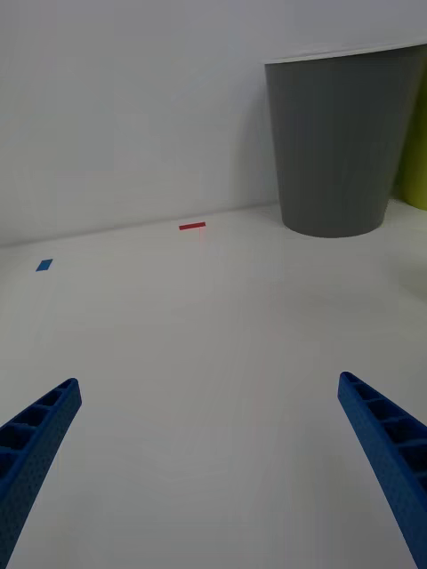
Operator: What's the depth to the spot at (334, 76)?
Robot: 37.6 cm.
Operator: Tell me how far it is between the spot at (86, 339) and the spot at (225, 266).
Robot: 19.9 cm.
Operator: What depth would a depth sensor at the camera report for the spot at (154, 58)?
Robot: 49.6 cm.
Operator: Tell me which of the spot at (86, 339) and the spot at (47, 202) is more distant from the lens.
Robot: The spot at (47, 202).
